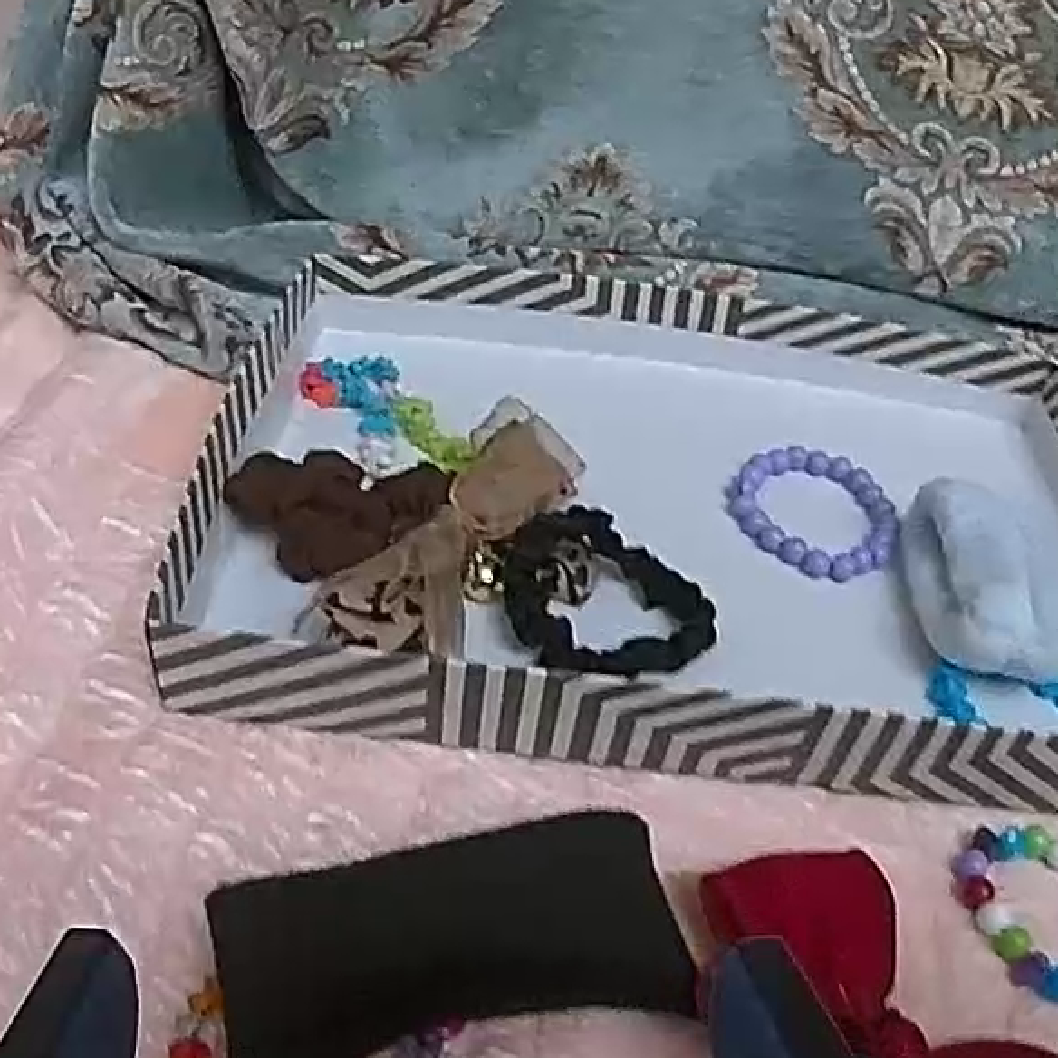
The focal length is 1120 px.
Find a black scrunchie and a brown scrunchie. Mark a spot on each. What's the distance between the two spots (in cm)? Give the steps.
Black scrunchie: pixel (538, 548), depth ≈ 34.5 cm
Brown scrunchie: pixel (317, 506), depth ≈ 35.0 cm
Gap in the image plane ≈ 7.1 cm
Depth gap = 35.0 − 34.5 = 0.5 cm
Straight-line distance = √(gap in the image plane² + depth gap²) = √(7.1² + 0.5²) = 7.1 cm
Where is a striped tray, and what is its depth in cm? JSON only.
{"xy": [256, 678], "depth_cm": 30.0}
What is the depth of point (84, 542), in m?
0.369
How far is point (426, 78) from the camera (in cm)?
46.8
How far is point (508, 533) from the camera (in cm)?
34.8
